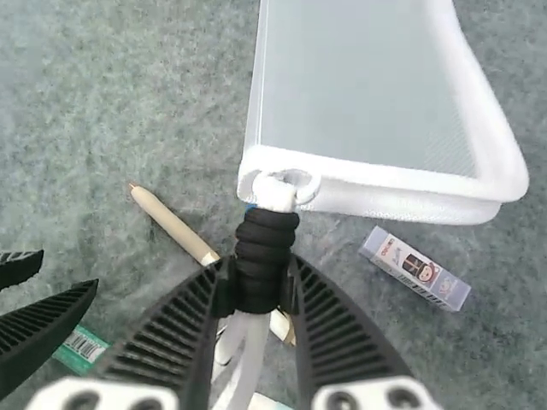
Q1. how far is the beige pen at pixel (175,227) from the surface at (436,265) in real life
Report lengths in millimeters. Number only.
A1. 150

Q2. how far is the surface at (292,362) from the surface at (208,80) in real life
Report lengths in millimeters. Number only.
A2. 189

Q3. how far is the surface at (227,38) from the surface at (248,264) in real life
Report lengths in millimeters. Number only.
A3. 206

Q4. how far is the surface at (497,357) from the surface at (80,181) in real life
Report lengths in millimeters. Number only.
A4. 266

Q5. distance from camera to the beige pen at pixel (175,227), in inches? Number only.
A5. 9.1

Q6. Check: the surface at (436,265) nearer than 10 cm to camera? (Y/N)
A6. N

